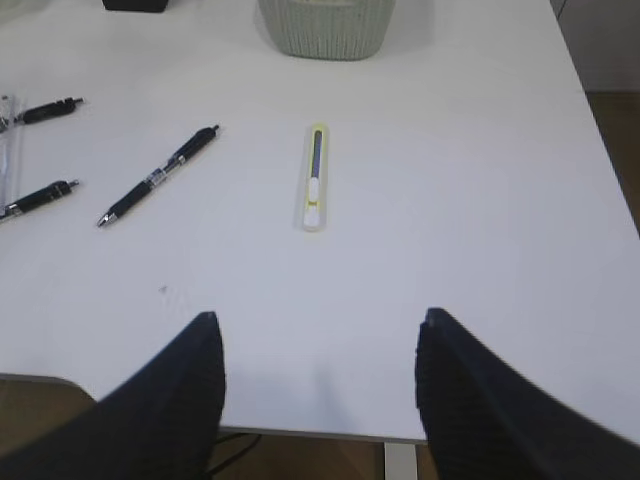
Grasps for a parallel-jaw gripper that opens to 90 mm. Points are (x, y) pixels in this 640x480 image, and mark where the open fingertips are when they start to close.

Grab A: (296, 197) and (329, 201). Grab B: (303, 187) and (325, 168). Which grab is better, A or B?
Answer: A

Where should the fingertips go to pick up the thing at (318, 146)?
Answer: [[295, 177], [333, 178]]

